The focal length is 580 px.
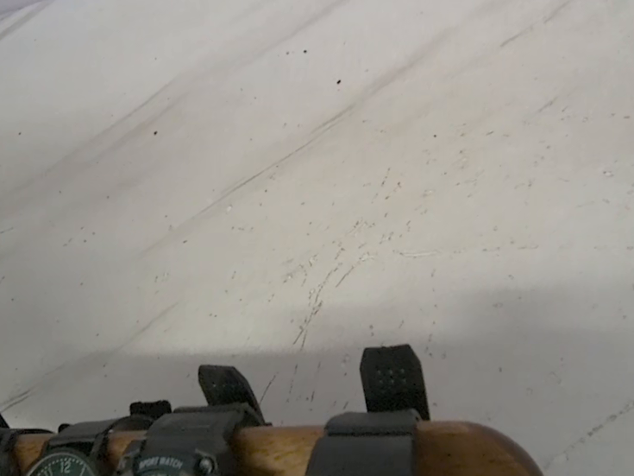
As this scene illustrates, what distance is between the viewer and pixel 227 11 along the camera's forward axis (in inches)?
18.23

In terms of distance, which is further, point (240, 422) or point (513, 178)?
point (513, 178)

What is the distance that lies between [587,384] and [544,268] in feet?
0.173

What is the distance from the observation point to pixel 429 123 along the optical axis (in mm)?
336

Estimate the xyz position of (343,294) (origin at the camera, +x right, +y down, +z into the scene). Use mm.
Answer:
(13, 27, 301)

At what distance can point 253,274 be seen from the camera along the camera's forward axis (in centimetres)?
32.8

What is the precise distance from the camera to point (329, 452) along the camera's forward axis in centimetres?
16.2

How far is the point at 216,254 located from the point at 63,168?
0.175 meters

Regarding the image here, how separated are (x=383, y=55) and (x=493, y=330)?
0.622 feet

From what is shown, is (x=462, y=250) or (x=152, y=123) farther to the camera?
(x=152, y=123)

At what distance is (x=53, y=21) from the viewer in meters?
0.565

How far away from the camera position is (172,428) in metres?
0.184

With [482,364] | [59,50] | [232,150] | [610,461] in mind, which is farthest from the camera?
[59,50]

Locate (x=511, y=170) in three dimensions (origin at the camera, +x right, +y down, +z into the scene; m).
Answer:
(0.099, -0.032, 0.302)

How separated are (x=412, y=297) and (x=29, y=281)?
0.872ft

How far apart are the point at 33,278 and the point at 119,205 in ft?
0.246

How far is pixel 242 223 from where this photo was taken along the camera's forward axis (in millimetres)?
349

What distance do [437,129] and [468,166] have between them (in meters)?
0.032

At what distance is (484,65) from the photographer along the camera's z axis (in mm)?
343

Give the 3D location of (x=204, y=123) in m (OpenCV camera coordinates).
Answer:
(-0.079, -0.075, 0.406)

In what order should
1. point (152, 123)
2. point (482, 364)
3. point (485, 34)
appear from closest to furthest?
1. point (482, 364)
2. point (485, 34)
3. point (152, 123)

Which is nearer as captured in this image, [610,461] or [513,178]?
[610,461]

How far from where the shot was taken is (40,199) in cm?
43.3
